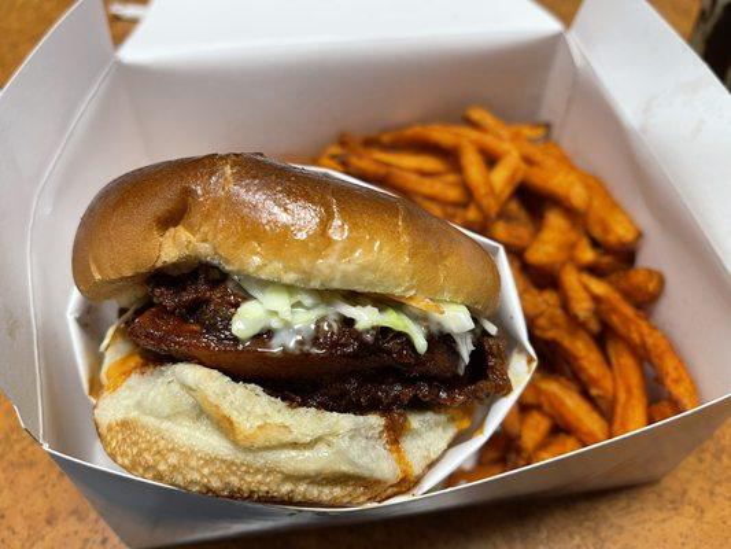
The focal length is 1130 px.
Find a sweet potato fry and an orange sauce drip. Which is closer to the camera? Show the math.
Sweet potato fry: pixel (565, 338), depth ≈ 36.2 cm
Orange sauce drip: pixel (394, 442), depth ≈ 29.8 cm
Comparison: 29.8 < 36.2
Closer to the camera: orange sauce drip
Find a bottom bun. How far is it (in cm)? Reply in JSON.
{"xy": [259, 439], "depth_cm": 27.9}
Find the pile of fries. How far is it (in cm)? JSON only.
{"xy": [545, 272], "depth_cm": 37.3}
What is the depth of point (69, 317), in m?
0.321
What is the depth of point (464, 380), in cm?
31.2
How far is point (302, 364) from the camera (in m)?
0.284
